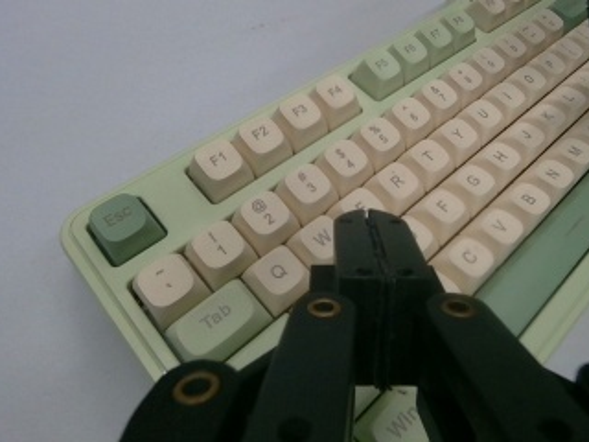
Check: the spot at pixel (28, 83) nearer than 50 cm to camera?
Yep
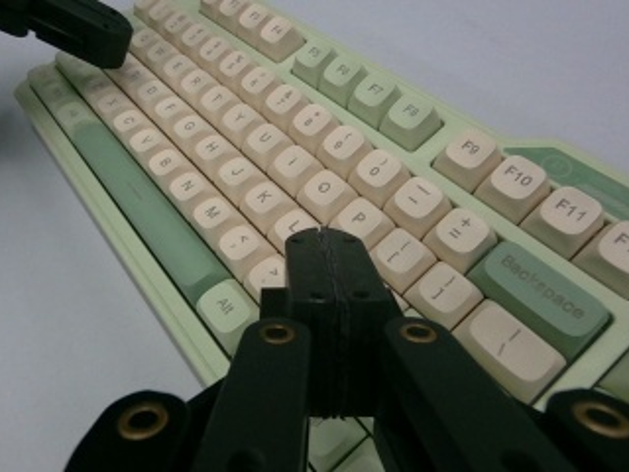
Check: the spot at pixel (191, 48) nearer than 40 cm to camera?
Yep
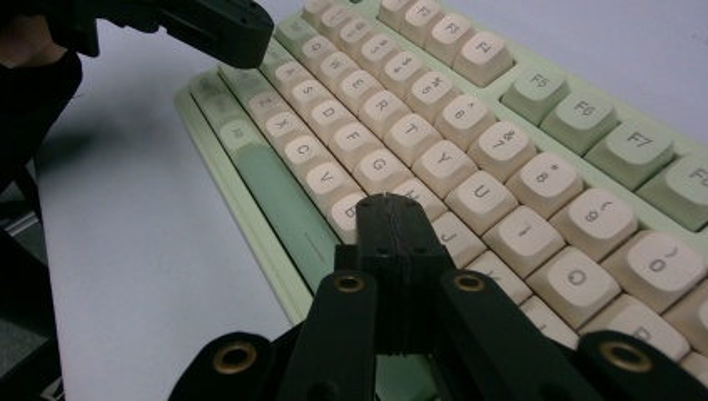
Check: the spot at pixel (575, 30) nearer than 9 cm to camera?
Nope
